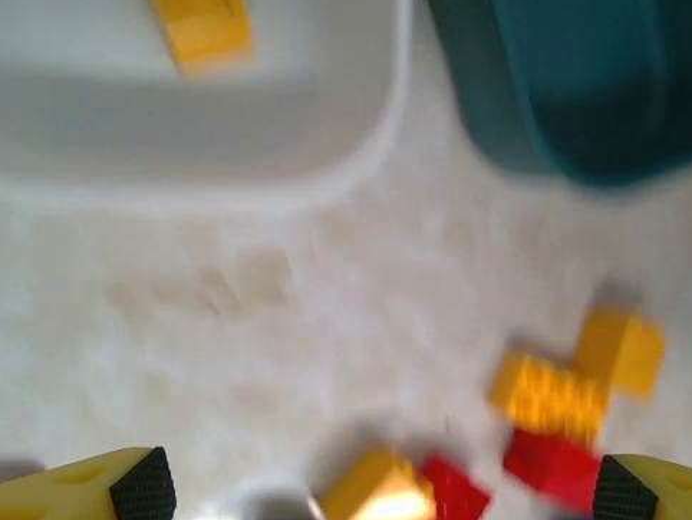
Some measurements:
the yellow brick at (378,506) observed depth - 24 cm
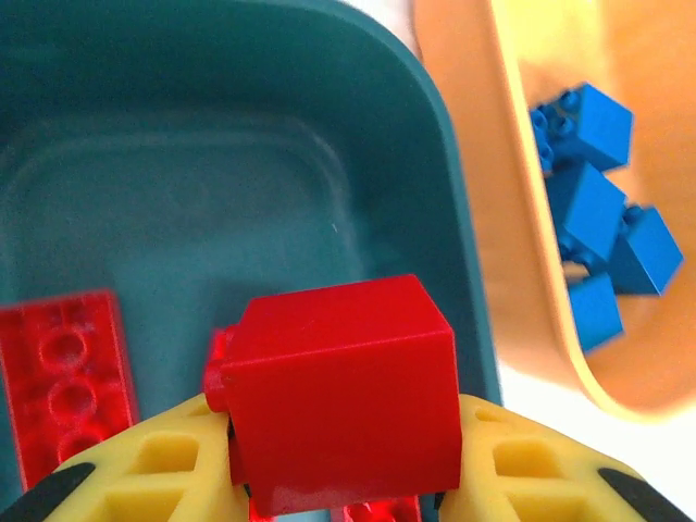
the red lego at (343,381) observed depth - 7 cm
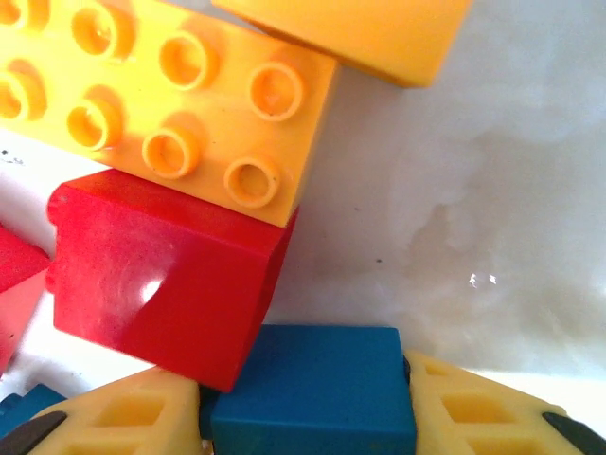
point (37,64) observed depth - 7 cm
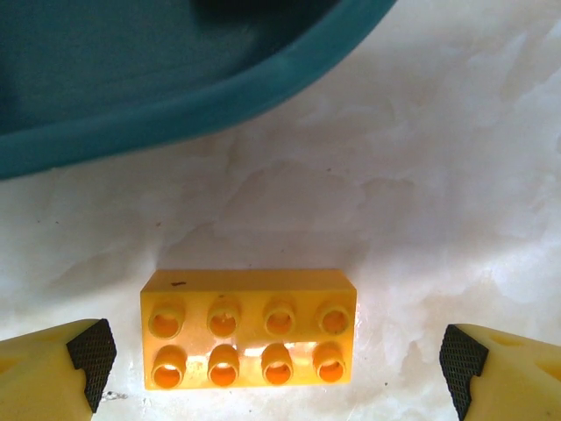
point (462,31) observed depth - 11 cm
